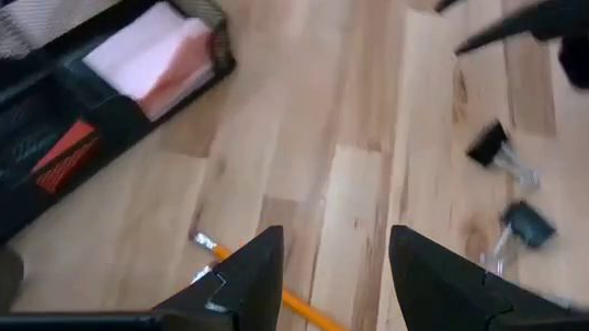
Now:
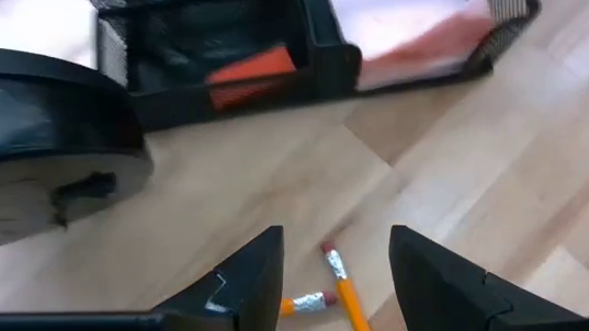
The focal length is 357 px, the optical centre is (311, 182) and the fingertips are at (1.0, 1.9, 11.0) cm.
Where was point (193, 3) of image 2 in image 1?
out of view
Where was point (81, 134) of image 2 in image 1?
out of view
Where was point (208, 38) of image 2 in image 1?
[14, 146]
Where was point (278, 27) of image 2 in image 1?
[66, 108]
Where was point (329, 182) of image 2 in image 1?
[172, 192]
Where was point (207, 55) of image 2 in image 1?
[21, 158]
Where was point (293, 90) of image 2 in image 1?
[106, 145]
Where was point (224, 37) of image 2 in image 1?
[26, 138]
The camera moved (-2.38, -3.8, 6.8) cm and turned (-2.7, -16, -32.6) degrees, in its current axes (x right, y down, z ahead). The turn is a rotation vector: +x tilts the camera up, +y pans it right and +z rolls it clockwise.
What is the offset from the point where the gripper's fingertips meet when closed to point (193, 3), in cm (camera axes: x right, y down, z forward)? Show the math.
In image 1: out of view, so can't triangulate
Depth ≈ 19.6 cm
Right of the camera = (x - centre x) · depth / focal length = (193 - 311) · 19.6 / 357 = -6.5 cm
Down from the camera = (y - centre y) · depth / focal length = (3 - 182) · 19.6 / 357 = -9.8 cm
From the fingertips = (right, down, depth) - fingertips = (-6.5, -9.8, 19.6) - (1.0, 1.9, 11.0) = (-7.5, -11.7, 8.6) cm
Would closing now pinch that exact spot? no
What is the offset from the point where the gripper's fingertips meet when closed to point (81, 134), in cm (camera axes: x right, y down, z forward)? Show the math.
In image 1: out of view, so can't triangulate
Depth ≈ 10.5 cm
Right of the camera = (x - centre x) · depth / focal length = (81 - 311) · 10.5 / 357 = -6.8 cm
Down from the camera = (y - centre y) · depth / focal length = (134 - 182) · 10.5 / 357 = -1.4 cm
From the fingertips = (right, down, depth) - fingertips = (-6.8, -1.4, 10.5) - (1.0, 1.9, 11.0) = (-7.8, -3.3, -0.5) cm
Would closing now pinch that exact spot? no
